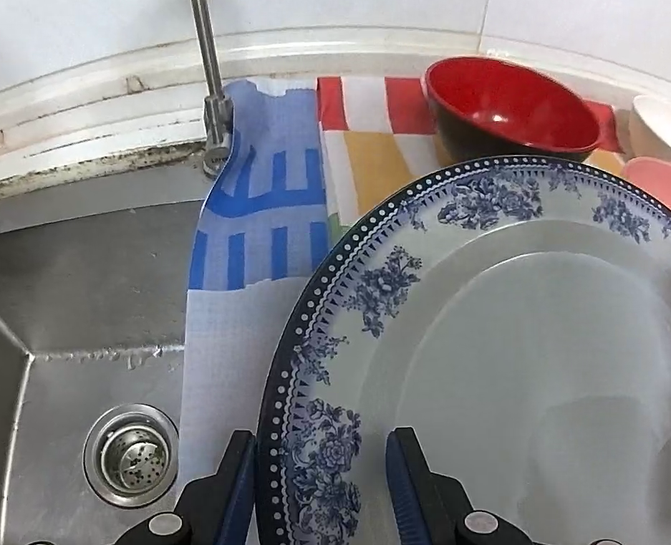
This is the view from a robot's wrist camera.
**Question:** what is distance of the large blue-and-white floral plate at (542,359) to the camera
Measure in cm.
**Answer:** 13.8 cm

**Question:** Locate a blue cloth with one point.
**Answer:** (256,186)

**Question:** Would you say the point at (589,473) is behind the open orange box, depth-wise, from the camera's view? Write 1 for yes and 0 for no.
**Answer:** I don't see any open orange box in this image.

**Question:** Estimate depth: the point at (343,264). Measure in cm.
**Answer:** 13.2 cm

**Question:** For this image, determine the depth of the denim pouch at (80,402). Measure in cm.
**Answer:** I don't see the denim pouch anywhere in the frame.

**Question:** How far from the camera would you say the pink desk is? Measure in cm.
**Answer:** I'd need a view that shows the pink desk, and this one doesn't.

